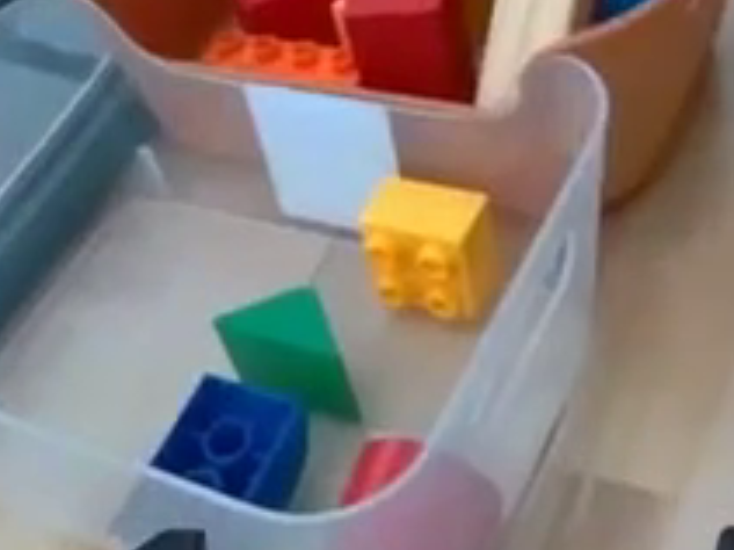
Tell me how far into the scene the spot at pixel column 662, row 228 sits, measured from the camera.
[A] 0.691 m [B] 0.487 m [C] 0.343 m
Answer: C
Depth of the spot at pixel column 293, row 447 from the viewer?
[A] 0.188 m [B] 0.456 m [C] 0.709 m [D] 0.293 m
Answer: D
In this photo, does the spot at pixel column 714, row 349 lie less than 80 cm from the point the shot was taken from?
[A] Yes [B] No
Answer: A
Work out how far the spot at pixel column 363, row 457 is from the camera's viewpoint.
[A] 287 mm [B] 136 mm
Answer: A
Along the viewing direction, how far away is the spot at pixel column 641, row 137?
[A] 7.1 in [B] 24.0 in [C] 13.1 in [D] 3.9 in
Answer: C
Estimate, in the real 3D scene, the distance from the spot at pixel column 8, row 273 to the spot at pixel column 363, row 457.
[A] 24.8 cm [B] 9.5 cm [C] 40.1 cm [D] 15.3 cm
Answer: D
